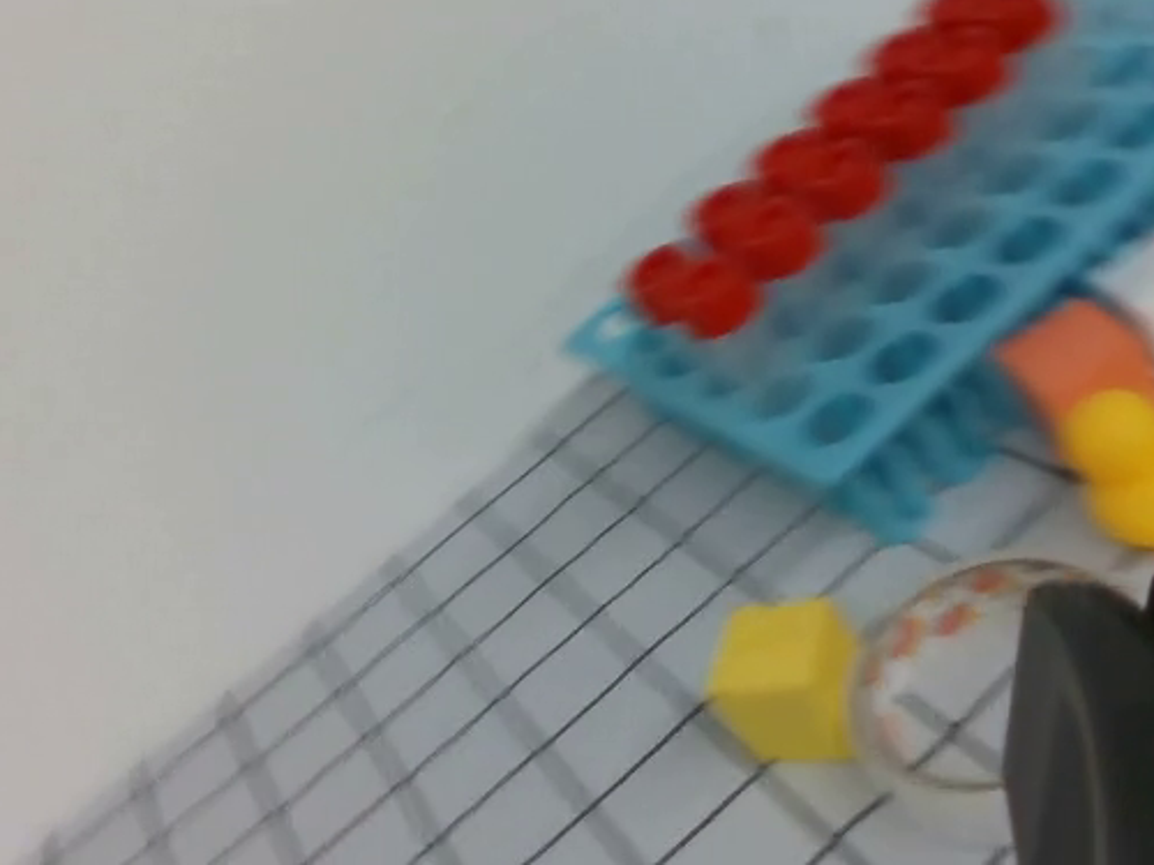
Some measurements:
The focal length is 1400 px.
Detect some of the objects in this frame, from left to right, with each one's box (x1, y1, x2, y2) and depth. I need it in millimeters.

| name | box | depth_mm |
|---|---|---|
| red cap | [625, 245, 692, 325] | 492 |
| red cap | [683, 256, 759, 339] | 461 |
| red cap | [692, 180, 771, 251] | 506 |
| yellow cube | [706, 600, 859, 761] | 410 |
| red cap | [732, 196, 824, 281] | 465 |
| red cap | [808, 76, 884, 136] | 509 |
| red cap | [872, 25, 942, 81] | 512 |
| red cap | [875, 81, 953, 161] | 476 |
| red cap | [935, 28, 1009, 106] | 484 |

